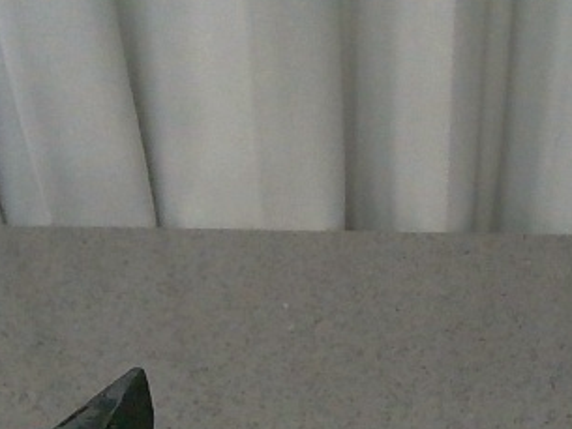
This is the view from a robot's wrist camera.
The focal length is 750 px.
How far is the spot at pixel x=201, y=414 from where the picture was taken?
49.3 cm
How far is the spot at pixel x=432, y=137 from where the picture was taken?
63.1 cm
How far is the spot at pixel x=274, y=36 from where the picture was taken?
58.6 cm
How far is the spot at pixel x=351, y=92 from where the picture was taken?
64.5 cm
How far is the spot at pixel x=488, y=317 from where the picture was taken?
55.3 cm
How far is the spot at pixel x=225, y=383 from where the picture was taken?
51.5 cm
